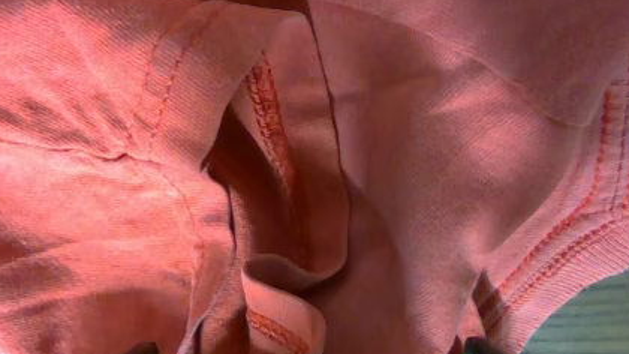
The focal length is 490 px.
**Question:** If I'm looking through this camera, how far away is the spot at pixel (92, 348)? Measure in centimetres. Tell me briefly.
**Answer:** About 14.8 cm.

**Question:** I wonder if the spot at pixel (328, 63) is further away from the camera than the spot at pixel (45, 353).
**Answer:** no

**Question:** Judge whether the spot at pixel (128, 245) lies more than 25 cm away from the camera.
**Answer:** no

